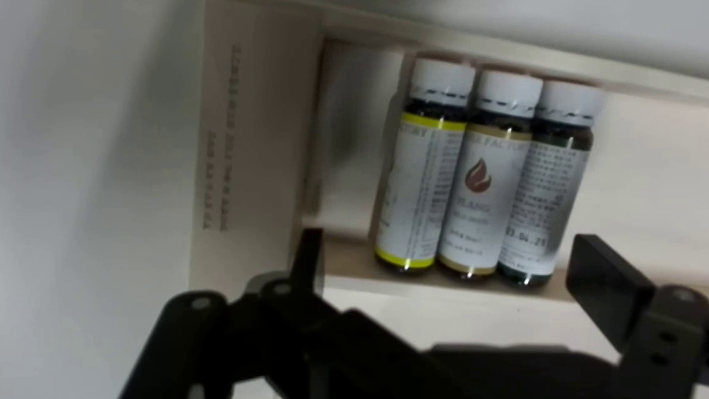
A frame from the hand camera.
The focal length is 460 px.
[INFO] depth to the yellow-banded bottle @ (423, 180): 16 centimetres
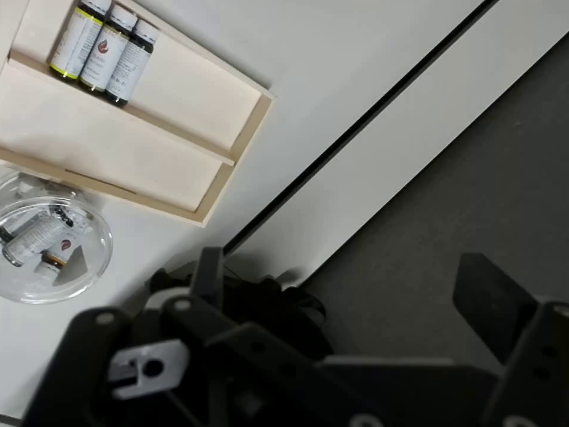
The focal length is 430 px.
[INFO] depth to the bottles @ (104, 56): 38 centimetres
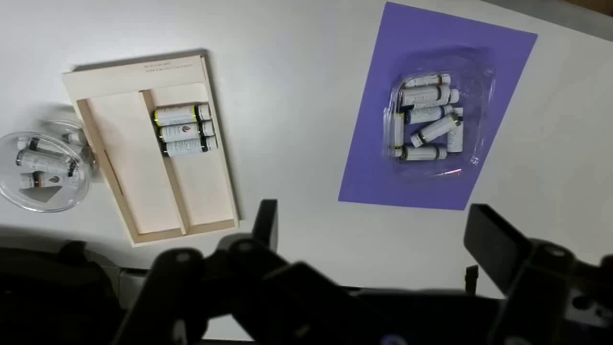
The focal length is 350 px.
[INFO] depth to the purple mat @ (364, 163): 60 centimetres
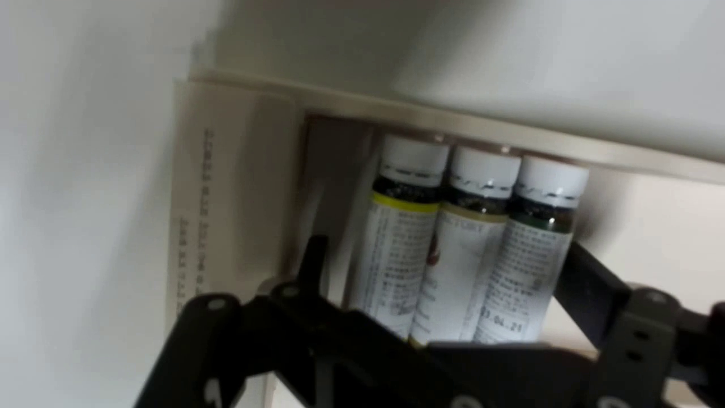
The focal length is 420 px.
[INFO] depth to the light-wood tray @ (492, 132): 13 centimetres
